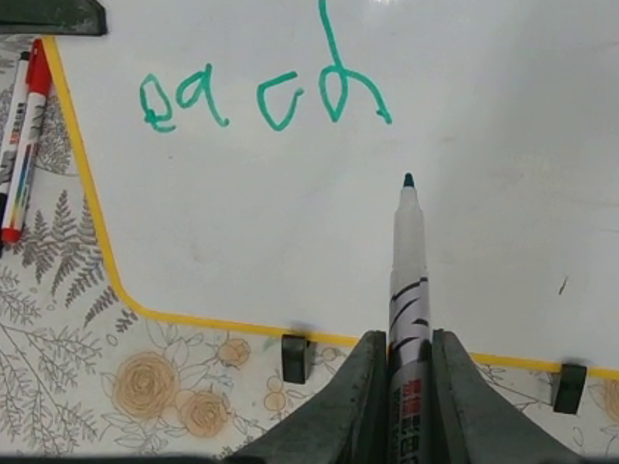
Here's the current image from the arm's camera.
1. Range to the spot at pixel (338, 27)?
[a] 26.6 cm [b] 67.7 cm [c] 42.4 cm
[a] 26.6 cm
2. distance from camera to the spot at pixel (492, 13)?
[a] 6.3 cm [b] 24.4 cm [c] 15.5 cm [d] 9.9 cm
[b] 24.4 cm
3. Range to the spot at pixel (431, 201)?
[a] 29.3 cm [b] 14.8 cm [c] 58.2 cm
[a] 29.3 cm
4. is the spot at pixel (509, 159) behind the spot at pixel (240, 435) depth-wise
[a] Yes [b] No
[b] No
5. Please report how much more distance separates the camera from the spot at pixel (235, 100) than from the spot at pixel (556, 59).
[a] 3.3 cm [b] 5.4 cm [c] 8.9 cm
[b] 5.4 cm
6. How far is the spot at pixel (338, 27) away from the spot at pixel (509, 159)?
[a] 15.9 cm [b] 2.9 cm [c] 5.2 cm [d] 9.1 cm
[d] 9.1 cm
